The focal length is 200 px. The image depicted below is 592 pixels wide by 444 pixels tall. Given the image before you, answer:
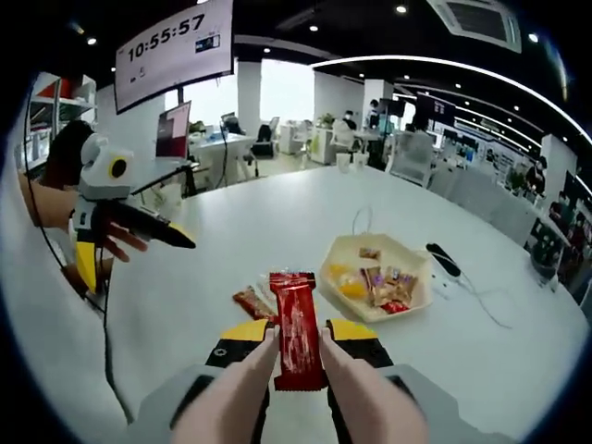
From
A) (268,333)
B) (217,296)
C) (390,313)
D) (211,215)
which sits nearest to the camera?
(268,333)

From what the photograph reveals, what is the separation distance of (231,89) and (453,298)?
496.3 cm

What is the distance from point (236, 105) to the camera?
371.1cm

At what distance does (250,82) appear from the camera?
3561 mm

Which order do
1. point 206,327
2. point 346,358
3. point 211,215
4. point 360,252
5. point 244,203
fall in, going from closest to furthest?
point 346,358 → point 206,327 → point 360,252 → point 211,215 → point 244,203

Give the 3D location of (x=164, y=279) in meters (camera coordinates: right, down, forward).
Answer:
(-0.224, 0.084, 0.260)

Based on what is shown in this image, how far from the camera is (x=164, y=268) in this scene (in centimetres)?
27.9

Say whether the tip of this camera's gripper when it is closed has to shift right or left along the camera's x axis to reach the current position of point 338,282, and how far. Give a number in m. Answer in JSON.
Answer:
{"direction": "right", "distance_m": 0.045}

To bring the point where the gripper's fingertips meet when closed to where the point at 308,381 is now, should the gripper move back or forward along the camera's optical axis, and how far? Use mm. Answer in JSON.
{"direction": "back", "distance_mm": 48}

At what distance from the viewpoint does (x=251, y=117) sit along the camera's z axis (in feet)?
13.010

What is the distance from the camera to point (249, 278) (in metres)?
0.278

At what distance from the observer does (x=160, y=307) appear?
0.217m

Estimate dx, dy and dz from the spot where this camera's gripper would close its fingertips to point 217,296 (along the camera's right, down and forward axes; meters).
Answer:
(-0.127, 0.040, 0.121)

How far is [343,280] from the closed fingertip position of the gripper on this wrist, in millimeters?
160

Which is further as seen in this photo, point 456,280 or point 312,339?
point 456,280

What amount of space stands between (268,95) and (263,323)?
5119 mm

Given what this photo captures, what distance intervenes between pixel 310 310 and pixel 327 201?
14.96 inches

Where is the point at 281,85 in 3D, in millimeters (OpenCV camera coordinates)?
(-452, -3608, 3948)

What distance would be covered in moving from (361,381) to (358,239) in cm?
29.3

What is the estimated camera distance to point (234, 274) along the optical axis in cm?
28.3

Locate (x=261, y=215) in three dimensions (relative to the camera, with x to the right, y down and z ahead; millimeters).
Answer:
(-84, -31, 422)

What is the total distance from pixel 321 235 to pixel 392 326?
8.24 inches

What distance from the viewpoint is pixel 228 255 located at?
31.6cm

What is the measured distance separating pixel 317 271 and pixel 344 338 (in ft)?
0.684

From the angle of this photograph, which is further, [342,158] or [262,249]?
[342,158]

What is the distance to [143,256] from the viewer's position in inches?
11.71
